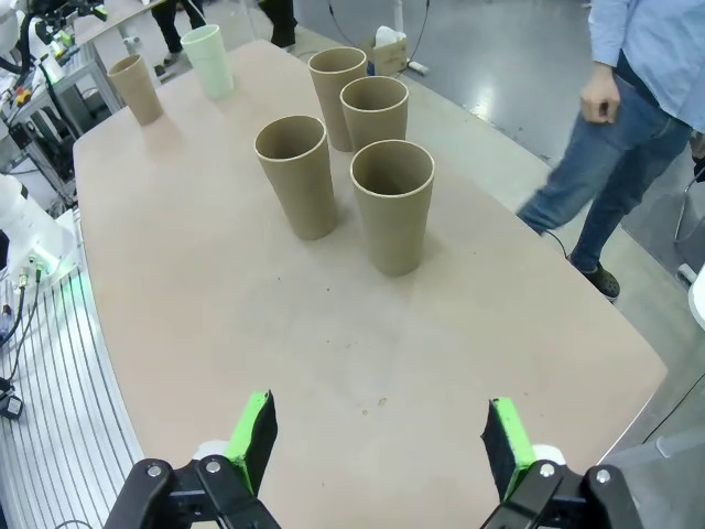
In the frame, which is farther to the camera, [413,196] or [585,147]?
[585,147]

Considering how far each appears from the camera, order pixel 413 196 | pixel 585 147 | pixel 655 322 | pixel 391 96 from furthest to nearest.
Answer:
pixel 655 322
pixel 585 147
pixel 391 96
pixel 413 196

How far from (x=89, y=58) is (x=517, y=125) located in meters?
2.429

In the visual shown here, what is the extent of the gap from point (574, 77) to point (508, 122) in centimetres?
74.8

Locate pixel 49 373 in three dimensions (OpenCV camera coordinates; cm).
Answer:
(-64.2, 20.5, 64.1)

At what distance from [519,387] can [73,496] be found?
75.7 cm

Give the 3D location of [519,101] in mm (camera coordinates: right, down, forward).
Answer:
(990, -1037, 2060)

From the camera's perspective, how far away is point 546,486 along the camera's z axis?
0.076 meters

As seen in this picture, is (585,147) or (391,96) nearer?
(391,96)

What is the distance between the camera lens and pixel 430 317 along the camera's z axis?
471 mm

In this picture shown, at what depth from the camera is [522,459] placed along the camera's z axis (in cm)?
8.8

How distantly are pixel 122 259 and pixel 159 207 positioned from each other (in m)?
0.114

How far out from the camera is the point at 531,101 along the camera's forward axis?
2.051m

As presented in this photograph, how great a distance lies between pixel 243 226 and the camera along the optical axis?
0.584 m

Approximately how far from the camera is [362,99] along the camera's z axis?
50.5 centimetres

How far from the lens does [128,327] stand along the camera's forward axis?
51.4 cm

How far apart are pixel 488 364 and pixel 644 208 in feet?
5.755

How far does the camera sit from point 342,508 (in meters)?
0.367

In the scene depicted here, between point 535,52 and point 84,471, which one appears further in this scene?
point 535,52

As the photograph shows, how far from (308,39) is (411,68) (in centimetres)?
100.9

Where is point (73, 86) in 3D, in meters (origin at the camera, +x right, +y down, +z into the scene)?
(-1.779, -1.203, 1.852)

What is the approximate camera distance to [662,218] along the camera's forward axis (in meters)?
1.506

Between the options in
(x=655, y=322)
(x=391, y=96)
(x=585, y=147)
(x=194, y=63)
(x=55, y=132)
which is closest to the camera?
(x=391, y=96)
